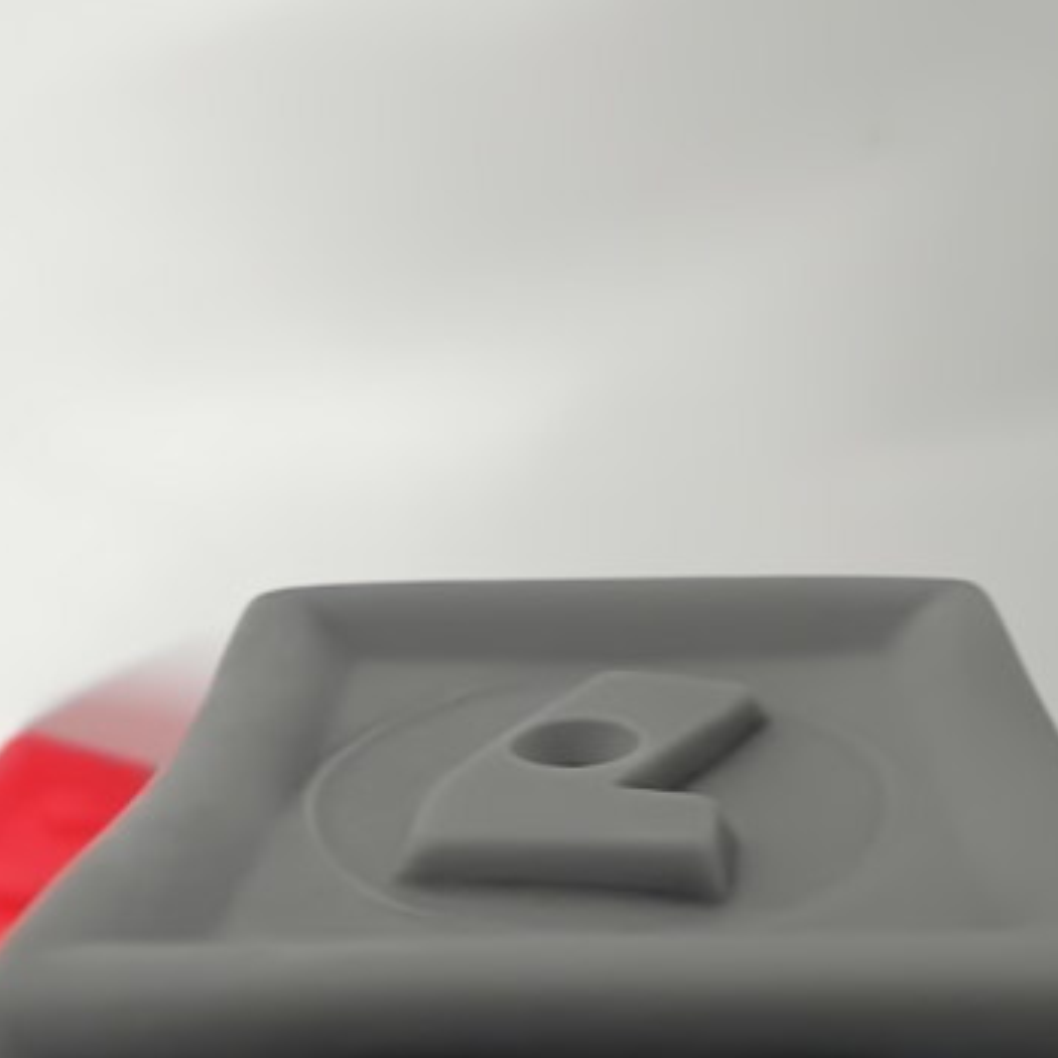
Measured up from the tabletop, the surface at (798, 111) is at 0 cm.
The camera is 23 cm above the tabletop.
